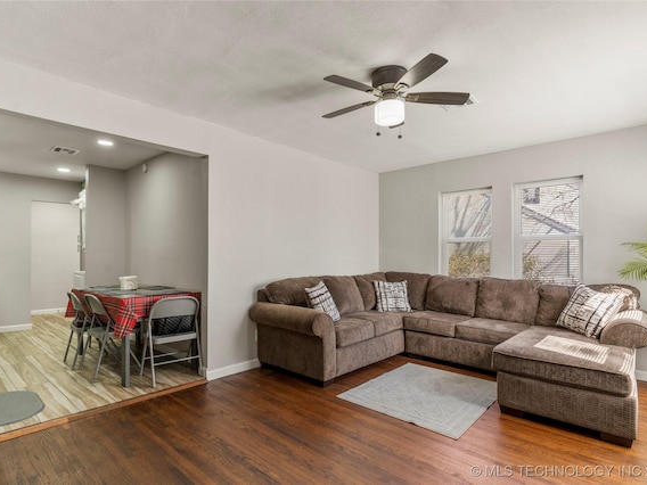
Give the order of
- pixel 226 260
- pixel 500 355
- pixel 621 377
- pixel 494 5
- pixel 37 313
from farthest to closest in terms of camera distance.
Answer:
pixel 37 313
pixel 226 260
pixel 500 355
pixel 621 377
pixel 494 5

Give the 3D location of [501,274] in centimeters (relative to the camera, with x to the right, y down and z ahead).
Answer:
(225, 41, 473)

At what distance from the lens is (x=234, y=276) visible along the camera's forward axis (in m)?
3.86

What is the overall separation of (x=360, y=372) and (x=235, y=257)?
176 cm

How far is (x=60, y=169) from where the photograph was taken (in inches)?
223

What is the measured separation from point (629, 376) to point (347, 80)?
8.59ft

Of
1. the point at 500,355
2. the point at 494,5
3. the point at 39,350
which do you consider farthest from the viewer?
the point at 39,350

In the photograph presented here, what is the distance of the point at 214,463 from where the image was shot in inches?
84.8

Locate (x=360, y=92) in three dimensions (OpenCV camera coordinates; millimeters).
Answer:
(294, -1195, 2961)

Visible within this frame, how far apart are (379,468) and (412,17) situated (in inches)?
99.1

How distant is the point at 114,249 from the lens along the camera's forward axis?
5539 mm

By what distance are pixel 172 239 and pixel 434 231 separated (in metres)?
3.53

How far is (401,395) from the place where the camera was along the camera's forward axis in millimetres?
3200

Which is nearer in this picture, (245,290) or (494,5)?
(494,5)

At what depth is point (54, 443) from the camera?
7.73ft

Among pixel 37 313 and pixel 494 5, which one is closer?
pixel 494 5

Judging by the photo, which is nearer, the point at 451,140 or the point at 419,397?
the point at 419,397

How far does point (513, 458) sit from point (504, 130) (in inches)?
121

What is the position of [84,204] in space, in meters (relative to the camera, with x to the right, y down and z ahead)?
(-3.76, -0.60, 5.74)

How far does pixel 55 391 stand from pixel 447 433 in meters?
3.26

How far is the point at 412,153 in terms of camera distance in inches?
189

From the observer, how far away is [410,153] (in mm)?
4795

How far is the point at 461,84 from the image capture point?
283 centimetres
